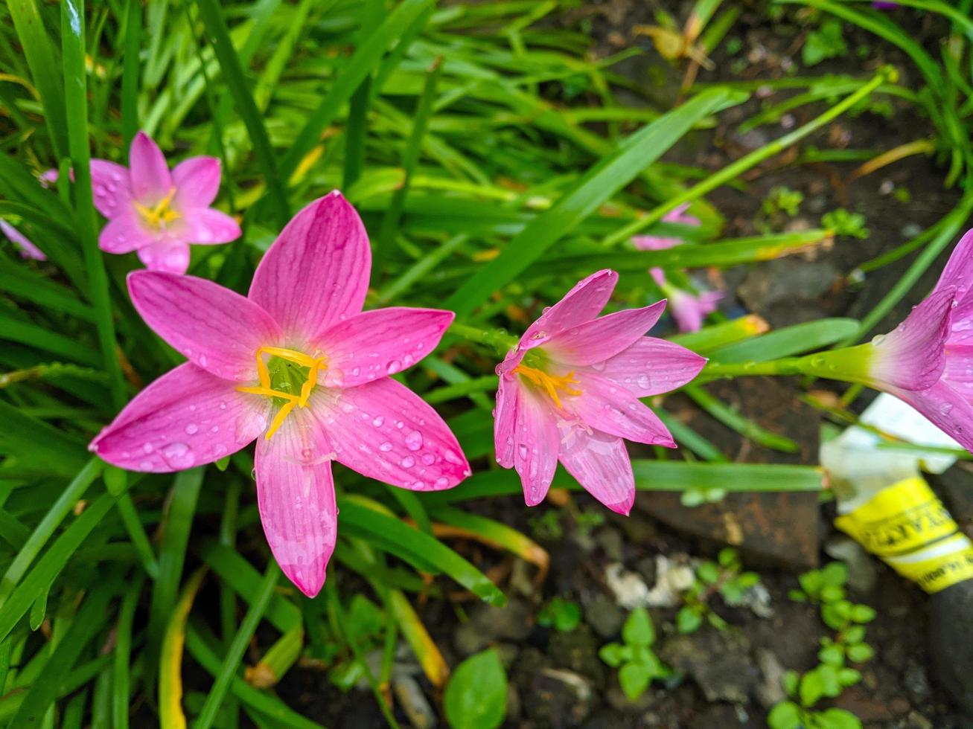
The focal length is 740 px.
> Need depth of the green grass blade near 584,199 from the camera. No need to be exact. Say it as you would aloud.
eighteen centimetres
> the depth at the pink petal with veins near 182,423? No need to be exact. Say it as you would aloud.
twelve centimetres
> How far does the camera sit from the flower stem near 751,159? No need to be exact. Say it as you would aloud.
nineteen centimetres
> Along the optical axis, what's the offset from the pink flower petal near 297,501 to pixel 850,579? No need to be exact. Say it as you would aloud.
ten centimetres
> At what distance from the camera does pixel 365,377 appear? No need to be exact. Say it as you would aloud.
twelve centimetres
